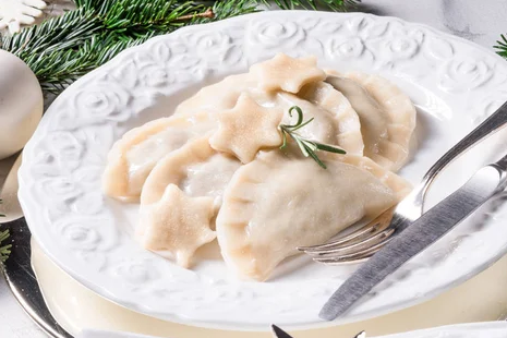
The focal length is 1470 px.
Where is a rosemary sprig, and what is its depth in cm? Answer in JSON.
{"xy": [302, 141], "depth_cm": 70.0}
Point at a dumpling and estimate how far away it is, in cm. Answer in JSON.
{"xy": [297, 206], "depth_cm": 68.4}
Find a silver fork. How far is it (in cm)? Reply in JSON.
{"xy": [415, 198], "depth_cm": 70.7}
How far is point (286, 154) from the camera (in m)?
0.708
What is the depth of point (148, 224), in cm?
69.1
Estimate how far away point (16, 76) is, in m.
0.771
